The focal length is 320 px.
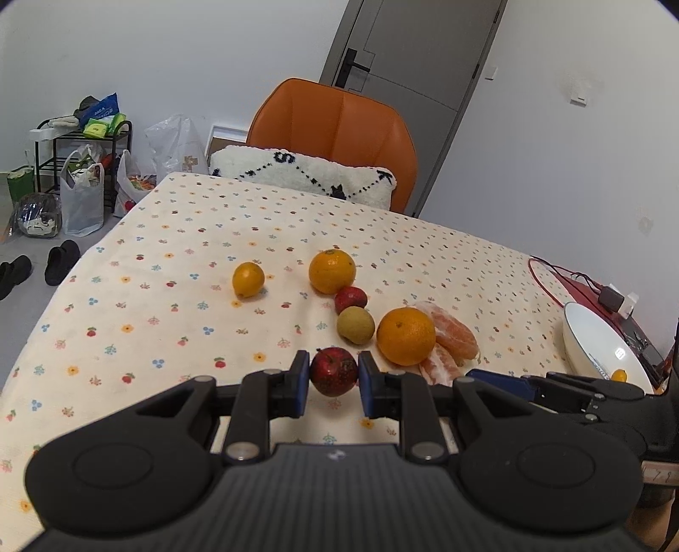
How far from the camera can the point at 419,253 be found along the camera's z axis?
39.7 centimetres

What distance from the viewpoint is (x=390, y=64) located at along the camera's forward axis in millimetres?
1434

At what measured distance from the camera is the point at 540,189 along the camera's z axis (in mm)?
1105

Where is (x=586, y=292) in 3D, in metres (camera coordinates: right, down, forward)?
(0.591, 0.020, 0.572)

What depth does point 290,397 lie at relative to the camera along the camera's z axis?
0.327 feet

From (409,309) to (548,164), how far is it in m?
1.31

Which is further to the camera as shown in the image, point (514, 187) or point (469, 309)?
point (514, 187)

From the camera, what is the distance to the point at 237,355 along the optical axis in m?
0.19

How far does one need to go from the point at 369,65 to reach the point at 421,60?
314 millimetres

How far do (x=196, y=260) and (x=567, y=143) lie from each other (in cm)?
139.7

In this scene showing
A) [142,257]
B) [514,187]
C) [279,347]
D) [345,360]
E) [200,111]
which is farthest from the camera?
[200,111]

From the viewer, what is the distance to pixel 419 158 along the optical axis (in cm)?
182.4

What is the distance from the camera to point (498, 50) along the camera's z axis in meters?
1.30

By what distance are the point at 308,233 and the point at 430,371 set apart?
194 mm

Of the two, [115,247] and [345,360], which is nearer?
[345,360]

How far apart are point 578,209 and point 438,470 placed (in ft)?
4.21

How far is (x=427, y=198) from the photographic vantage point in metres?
2.00

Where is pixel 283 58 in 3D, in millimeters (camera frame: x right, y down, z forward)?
(-279, -1196, 1347)

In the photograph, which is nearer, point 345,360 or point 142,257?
point 345,360

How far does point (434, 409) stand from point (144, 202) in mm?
339

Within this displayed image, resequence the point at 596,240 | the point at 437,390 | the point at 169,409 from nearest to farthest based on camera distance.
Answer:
1. the point at 169,409
2. the point at 437,390
3. the point at 596,240

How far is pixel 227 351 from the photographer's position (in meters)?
0.19

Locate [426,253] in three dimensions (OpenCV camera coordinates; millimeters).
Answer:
(120, -41, 406)
